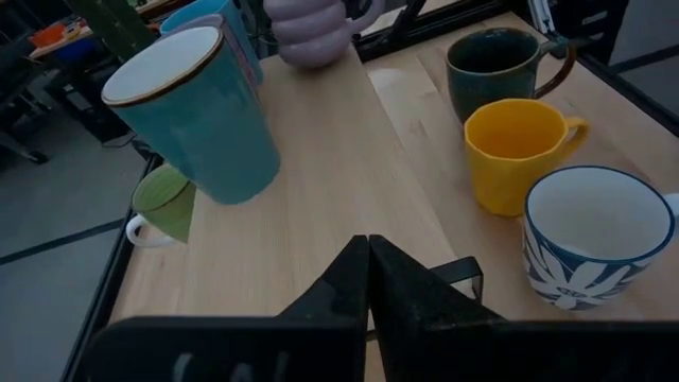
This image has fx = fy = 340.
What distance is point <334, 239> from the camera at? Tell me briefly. Point <334, 239> lies at roughly 23.3 centimeters from the camera.
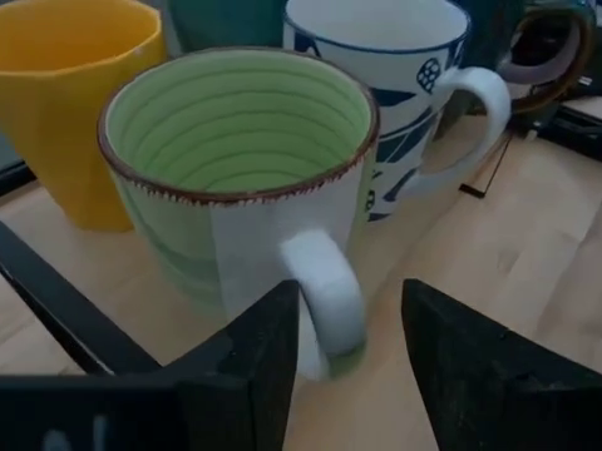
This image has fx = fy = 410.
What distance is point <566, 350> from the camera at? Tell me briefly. Point <566, 350> lies at roughly 34.3 centimeters from the camera.
